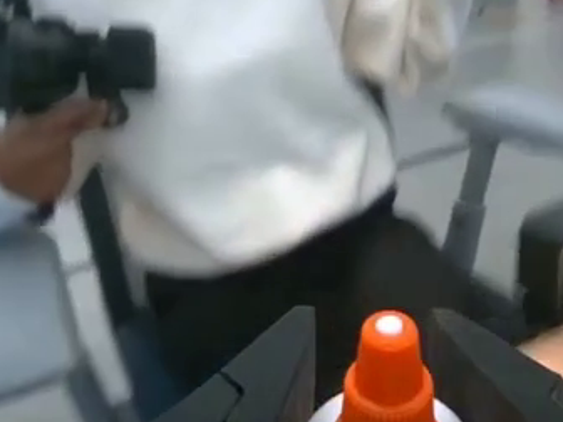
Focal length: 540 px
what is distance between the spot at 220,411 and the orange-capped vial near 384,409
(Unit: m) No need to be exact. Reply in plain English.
Straight-line distance, the spot at 220,411 to the orange-capped vial near 384,409: 0.02 metres.
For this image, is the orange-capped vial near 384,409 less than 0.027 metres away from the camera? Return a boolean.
False
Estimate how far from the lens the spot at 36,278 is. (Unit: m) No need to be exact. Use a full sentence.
Looking through the camera, the spot at 36,278 is about 0.50 metres away.
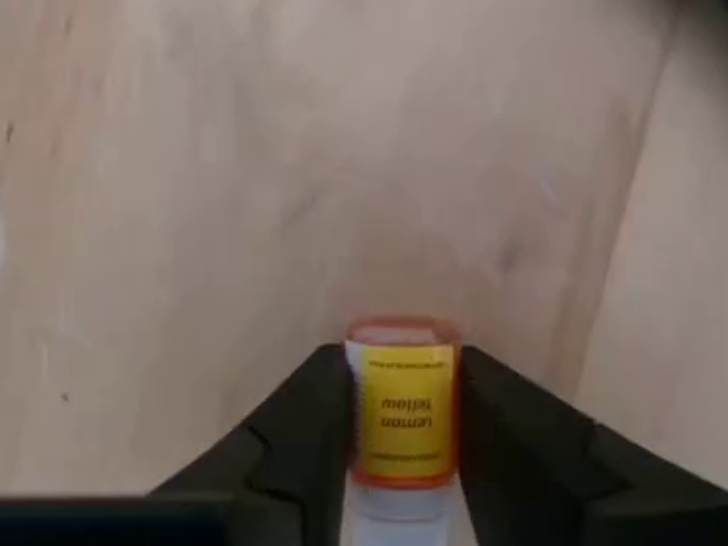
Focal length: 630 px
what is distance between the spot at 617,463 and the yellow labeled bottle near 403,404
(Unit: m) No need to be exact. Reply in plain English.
Straight-line distance, the spot at 617,463 to the yellow labeled bottle near 403,404: 0.03 metres.
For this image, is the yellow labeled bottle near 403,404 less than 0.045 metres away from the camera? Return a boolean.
False
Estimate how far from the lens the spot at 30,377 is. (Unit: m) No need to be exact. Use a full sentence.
Looking through the camera, the spot at 30,377 is about 0.10 metres away.
